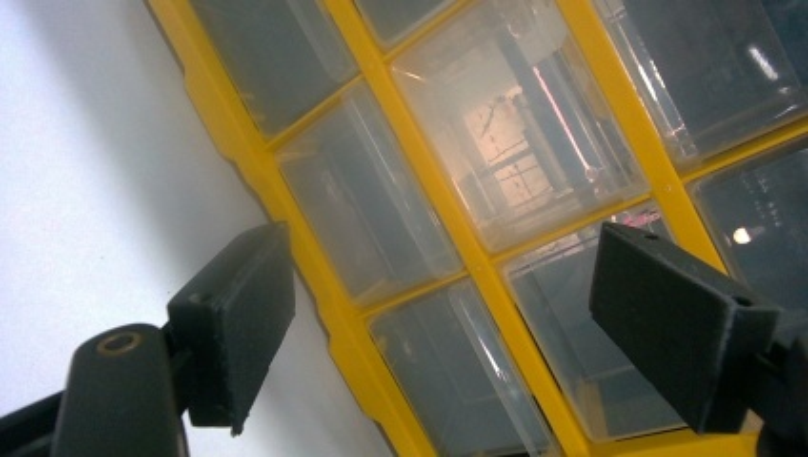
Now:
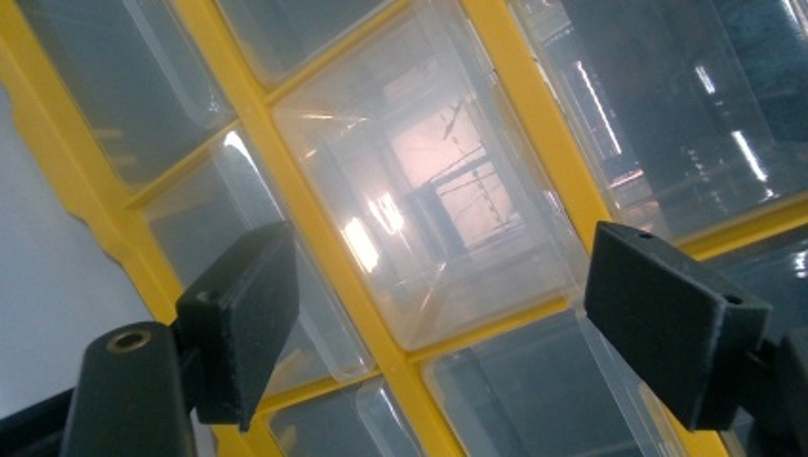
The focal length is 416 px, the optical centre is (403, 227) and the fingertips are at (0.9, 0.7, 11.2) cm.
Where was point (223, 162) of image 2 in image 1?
[350, 108]
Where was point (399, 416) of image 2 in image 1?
[485, 309]
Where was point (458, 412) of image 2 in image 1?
[530, 307]
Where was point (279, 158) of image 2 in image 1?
[394, 106]
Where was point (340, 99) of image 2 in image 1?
[428, 66]
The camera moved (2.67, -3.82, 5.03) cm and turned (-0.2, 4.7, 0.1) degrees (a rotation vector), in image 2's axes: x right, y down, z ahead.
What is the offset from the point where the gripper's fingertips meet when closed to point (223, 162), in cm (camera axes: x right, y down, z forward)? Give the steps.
Match in image 1: (350, 108)
Lens distortion: small
With the camera's turn undone = (350, 108) rotated by (0.2, -4.7, -0.1) degrees = (315, 105)
Parallax in x = 315 - 223 = 92 px
Pixels from centre = 315 - 403 = -88 px
Depth = (focal length * move right - pixels from centre * move ahead) / parallax = (416 * 2.67 - (-88) * 5.03) / 92 = (1110.72 - (-442.64)) / 92 = 1553.36 / 92 = 16.9 cm
Right of the camera = (x - centre x) * depth / focal length = (223 - 403) * 16.9 / 416 = -7.3 cm
Down from the camera = (y - centre y) * depth / focal length = (162 - 227) * 16.9 / 416 = -2.6 cm
From the fingertips = (right, down, depth) - fingertips = (-7.3, -2.6, 16.9) - (0.9, 0.7, 11.2) = (-8.2, -3.3, 5.7) cm
Between the fingers? no
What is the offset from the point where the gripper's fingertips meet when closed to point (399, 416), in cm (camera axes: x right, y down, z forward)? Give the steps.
Match in image 1: (485, 309)
Lens distortion: small
With the camera's turn undone = (485, 309) rotated by (0.2, -4.7, -0.1) degrees = (450, 306)
Parallax in y = 306 - 416 = -110 px
Pixels from centre = 306 - 227 = 79 px
Depth = (focal length * move down - pixels from centre * move ahead) / parallax = (416 * (-3.82) - 79 * 5.03) / (-110) = (-1589.12 - 397.37) / (-110) = -1986.49 / (-110) = 18.1 cm
Right of the camera = (x - centre x) * depth / focal length = (399 - 403) * 18.1 / 416 = -0.2 cm
Down from the camera = (y - centre y) * depth / focal length = (416 - 227) * 18.1 / 416 = 8.2 cm
From the fingertips = (right, down, depth) - fingertips = (-0.2, 8.2, 18.1) - (0.9, 0.7, 11.2) = (-1.1, 7.5, 6.9) cm
Between the fingers? no
